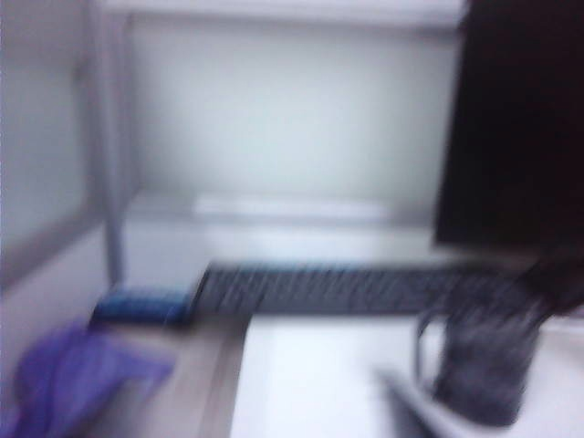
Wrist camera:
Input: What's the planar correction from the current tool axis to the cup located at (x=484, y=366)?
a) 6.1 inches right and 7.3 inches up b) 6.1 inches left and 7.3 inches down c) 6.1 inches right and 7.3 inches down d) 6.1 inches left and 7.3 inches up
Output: c
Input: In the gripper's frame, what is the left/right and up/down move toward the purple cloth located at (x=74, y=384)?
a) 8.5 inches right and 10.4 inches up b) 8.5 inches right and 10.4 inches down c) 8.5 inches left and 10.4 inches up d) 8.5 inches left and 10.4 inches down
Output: d
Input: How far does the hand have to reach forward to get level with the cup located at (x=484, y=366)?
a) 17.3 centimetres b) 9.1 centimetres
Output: a
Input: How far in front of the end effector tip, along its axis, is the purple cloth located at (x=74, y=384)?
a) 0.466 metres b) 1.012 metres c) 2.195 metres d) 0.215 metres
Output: d
